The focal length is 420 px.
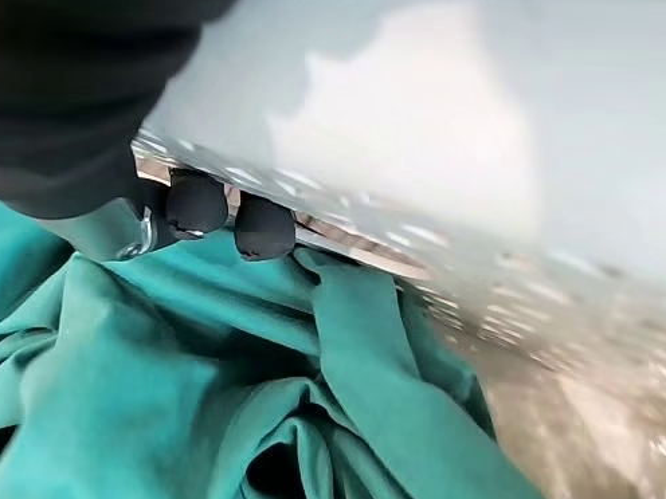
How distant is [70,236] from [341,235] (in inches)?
2.42

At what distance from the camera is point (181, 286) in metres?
0.11

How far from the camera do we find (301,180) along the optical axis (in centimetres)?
6.9

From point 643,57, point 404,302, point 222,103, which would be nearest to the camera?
point 643,57

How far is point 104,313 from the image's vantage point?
4.10 inches

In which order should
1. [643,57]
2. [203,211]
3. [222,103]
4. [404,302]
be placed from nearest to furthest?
[643,57], [222,103], [203,211], [404,302]

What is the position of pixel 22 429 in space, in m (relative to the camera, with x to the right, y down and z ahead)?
(-0.075, 0.044, 0.095)

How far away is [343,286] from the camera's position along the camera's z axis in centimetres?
11.3

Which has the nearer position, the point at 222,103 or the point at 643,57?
the point at 643,57

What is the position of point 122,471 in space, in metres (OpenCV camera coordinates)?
(-0.049, 0.052, 0.094)

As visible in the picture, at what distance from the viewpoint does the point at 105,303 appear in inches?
4.16

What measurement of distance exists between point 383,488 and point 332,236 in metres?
0.06

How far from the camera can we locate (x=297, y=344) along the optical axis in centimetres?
11.2

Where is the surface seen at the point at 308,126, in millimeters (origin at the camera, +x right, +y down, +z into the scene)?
(-4, -18, 61)

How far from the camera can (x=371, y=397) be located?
10.6cm

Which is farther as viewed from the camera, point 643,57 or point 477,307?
point 477,307

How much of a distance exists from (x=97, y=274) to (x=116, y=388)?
33 mm

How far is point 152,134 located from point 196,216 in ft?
0.07

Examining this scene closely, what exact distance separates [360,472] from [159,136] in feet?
0.29

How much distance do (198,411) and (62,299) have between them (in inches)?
1.98

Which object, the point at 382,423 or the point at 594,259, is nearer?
the point at 594,259

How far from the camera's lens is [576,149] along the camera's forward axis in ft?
0.15

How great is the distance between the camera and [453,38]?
0.147ft
